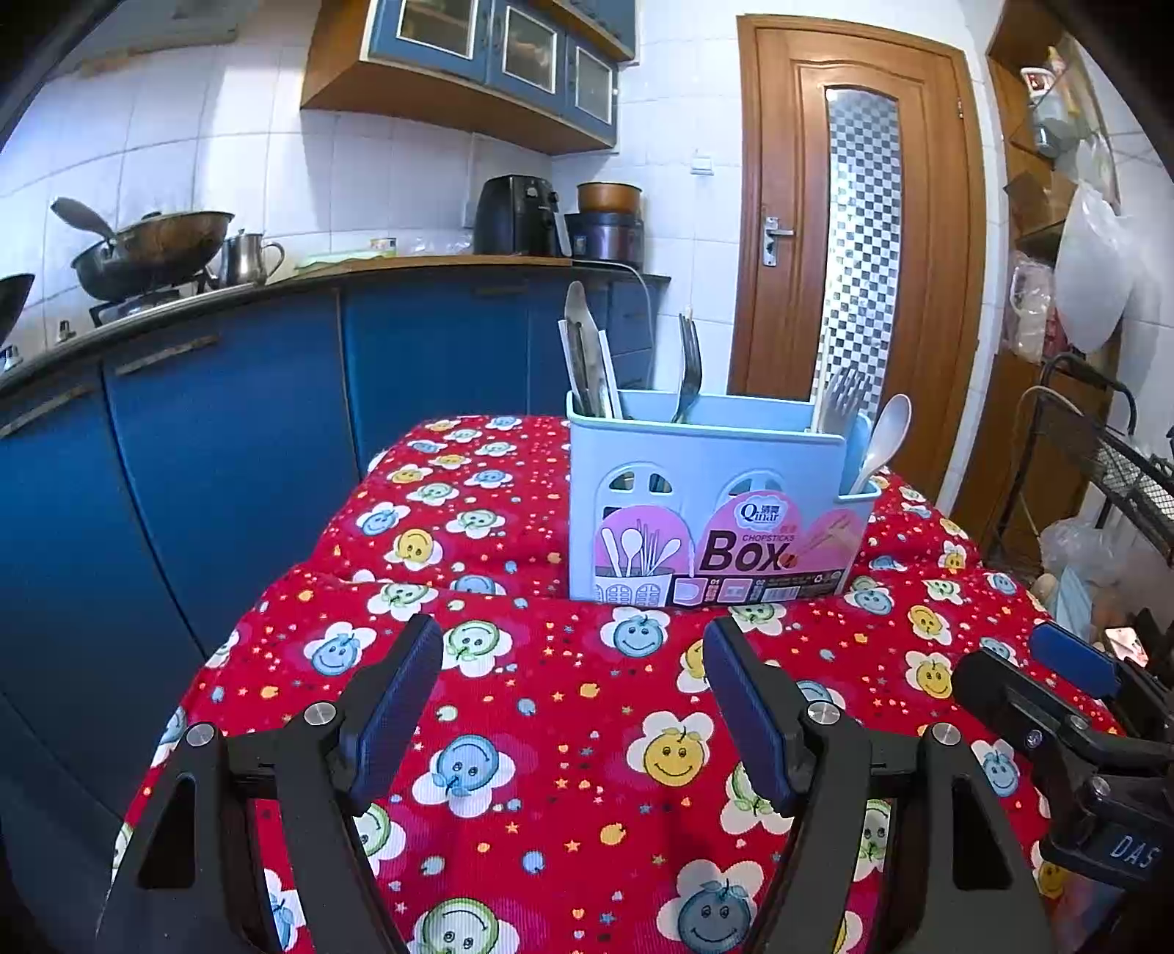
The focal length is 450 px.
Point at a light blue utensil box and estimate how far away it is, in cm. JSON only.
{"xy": [705, 507], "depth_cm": 22.4}
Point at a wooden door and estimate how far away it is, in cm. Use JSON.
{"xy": [859, 243], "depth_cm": 108.0}
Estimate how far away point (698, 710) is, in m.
0.185
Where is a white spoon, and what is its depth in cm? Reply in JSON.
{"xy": [885, 441], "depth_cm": 24.3}
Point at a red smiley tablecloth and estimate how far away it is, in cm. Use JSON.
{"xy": [558, 705], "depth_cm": 19.0}
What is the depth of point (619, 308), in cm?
129.7
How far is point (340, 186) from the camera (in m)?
0.863
